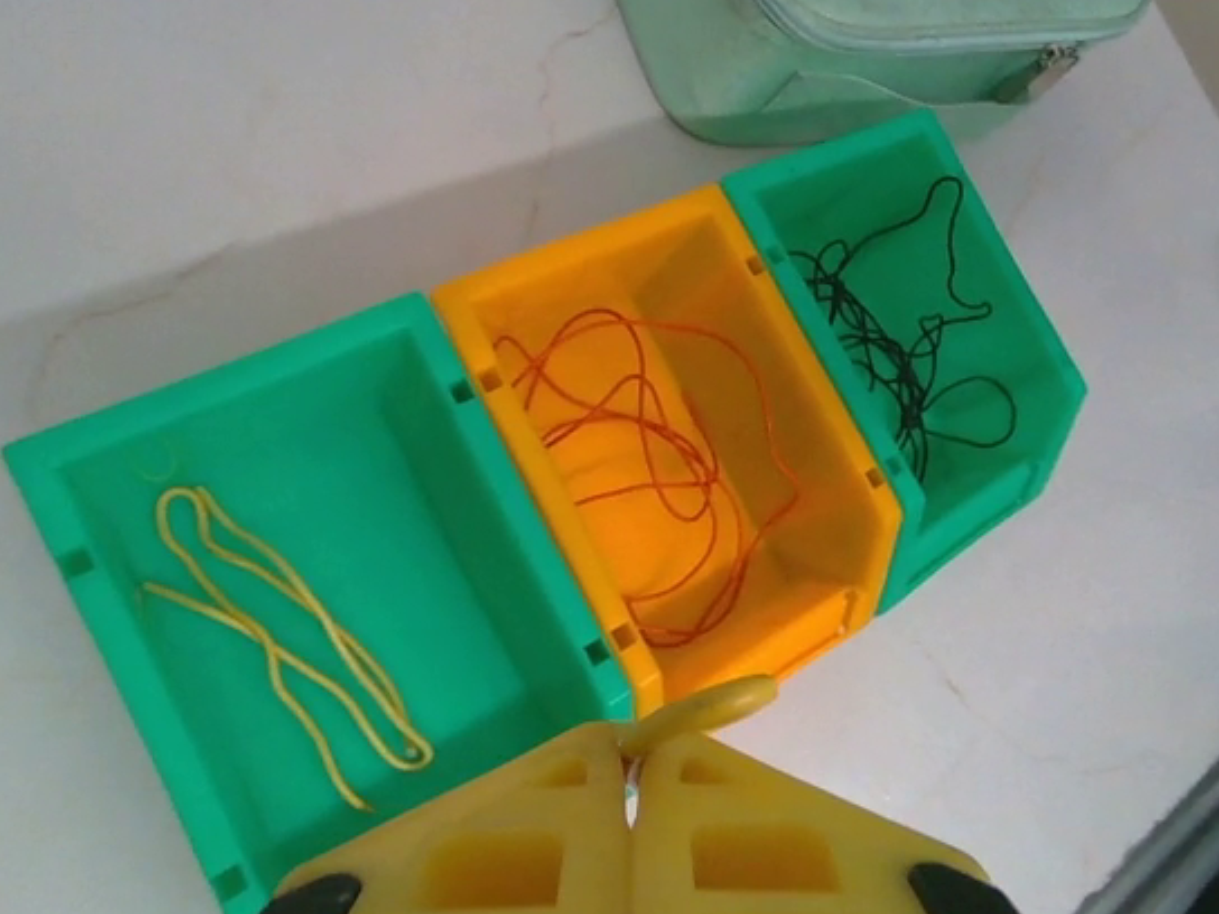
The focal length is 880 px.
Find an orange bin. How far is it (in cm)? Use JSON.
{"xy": [776, 572], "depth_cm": 37.8}
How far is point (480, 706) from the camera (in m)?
0.321
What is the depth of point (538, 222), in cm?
38.1
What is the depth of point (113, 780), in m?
0.276
